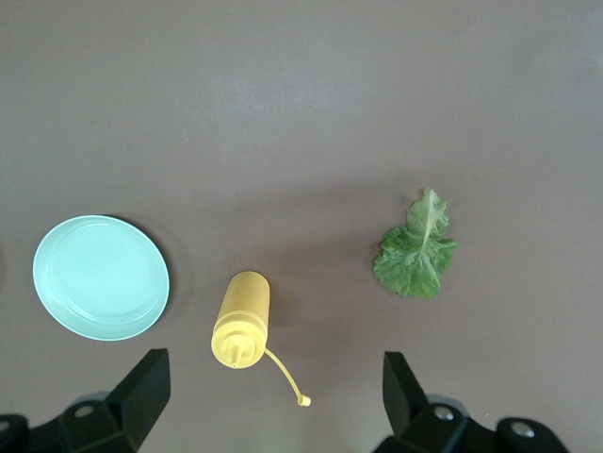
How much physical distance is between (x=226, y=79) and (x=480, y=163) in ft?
1.26

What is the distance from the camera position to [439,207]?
21.08 inches

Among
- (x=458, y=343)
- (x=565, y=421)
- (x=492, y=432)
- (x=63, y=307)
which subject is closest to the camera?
(x=492, y=432)

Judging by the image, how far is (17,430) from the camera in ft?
0.33

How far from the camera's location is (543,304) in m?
0.59

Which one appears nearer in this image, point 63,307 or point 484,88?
point 484,88

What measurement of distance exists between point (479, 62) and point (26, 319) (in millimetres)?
787

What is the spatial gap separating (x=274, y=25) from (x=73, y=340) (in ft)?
1.89

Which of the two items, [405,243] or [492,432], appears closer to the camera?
[492,432]

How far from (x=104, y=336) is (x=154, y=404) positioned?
514 millimetres

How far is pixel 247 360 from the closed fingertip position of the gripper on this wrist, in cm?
26.5

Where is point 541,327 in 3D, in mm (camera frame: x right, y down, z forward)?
(398, 167, 605)

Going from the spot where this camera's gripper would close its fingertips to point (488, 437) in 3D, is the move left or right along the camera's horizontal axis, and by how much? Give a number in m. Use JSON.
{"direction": "right", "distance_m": 0.062}

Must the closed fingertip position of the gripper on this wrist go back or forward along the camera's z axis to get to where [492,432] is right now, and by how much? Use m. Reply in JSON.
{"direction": "back", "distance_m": 0.061}

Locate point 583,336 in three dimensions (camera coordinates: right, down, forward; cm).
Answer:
(47.3, 18.3, 61.0)

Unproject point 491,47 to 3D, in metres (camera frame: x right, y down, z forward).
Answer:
(0.260, -0.250, 0.500)

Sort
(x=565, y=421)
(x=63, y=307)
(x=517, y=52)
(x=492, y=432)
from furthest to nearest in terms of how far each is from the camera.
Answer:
(x=565, y=421) > (x=63, y=307) > (x=517, y=52) > (x=492, y=432)

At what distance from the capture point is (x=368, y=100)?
513mm

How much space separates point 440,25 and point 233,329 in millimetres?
477

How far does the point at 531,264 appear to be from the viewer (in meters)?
0.58

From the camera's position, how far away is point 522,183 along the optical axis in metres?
0.55

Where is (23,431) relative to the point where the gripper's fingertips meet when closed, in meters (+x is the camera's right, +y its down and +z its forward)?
(-0.070, -0.001, -0.060)

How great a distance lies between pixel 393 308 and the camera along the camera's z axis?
59.0 centimetres

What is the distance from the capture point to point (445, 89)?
51.1cm

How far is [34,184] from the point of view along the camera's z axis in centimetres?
52.8

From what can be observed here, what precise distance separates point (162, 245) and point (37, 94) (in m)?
0.27
